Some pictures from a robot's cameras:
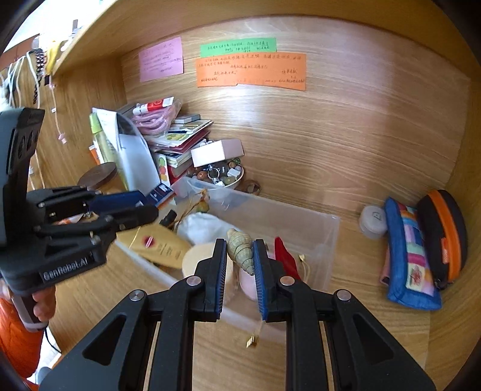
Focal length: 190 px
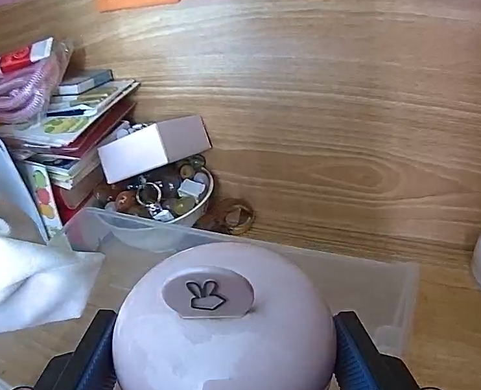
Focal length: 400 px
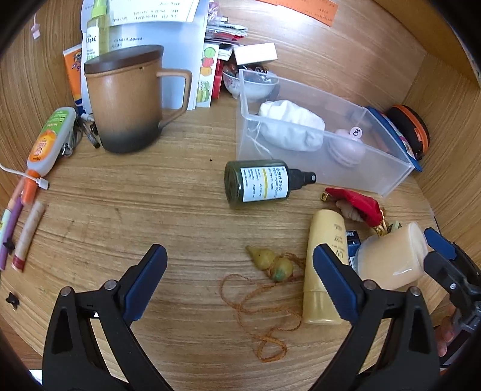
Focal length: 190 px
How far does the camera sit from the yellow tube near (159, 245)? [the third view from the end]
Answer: 212 millimetres from the camera.
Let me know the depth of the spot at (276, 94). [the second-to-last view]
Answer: 329 millimetres.
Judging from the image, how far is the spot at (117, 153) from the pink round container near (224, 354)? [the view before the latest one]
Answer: Approximately 276 millimetres.
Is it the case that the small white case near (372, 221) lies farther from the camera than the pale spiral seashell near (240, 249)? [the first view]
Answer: yes
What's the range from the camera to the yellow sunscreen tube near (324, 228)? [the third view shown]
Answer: Roughly 149 millimetres.
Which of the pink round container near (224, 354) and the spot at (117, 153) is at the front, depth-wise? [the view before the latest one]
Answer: The pink round container near (224, 354) is closest.
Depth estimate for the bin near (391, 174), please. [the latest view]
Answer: About 198 millimetres.
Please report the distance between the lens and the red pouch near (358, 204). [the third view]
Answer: I'd estimate 159 millimetres.
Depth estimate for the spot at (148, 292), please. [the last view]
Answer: The camera is 76 millimetres from the spot at (148, 292).
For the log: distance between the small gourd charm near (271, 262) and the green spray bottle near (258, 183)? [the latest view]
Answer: I get 63 millimetres.
